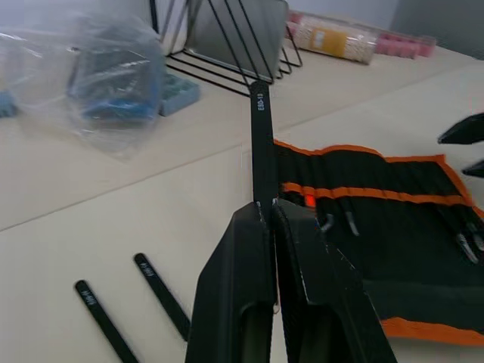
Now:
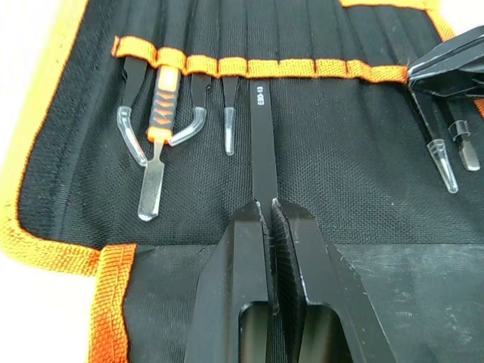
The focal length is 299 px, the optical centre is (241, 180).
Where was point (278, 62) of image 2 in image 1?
[364, 189]
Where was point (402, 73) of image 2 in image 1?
[433, 196]
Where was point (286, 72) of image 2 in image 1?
[370, 195]
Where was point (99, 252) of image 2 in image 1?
hidden
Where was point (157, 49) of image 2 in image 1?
[301, 187]
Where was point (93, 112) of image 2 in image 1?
hidden
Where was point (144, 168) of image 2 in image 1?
hidden
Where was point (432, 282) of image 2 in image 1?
out of view
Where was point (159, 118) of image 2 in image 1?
hidden
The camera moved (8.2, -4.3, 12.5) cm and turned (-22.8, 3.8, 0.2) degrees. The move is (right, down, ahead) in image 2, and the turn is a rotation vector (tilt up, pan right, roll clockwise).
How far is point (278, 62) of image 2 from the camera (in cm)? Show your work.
In image 1: (364, 189)
Lens distortion: small
Corrected for the turn = (364, 189) rotated by (22.8, -3.8, -0.2) degrees = (349, 66)
Disparity in x = 349 - 278 = 71 px
Pixels from centre = 349 - 241 = 108 px
Depth = (focal length * move right - pixels from centre * move ahead) / disparity = (299 * 8.2 - 108 * 12.5) / 71 = (2451.8 - 1350) / 71 = 1101.8 / 71 = 15.5 cm
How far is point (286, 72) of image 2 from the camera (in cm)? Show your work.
In image 1: (370, 195)
Lens distortion: small
Corrected for the turn = (370, 195) rotated by (22.8, -3.8, -0.2) degrees = (354, 72)
Disparity in x = 354 - 286 = 68 px
Pixels from centre = 354 - 241 = 113 px
Depth = (focal length * move right - pixels from centre * move ahead) / disparity = (299 * 8.2 - 113 * 12.5) / 68 = (2451.8 - 1412.5) / 68 = 1039.3 / 68 = 15.3 cm
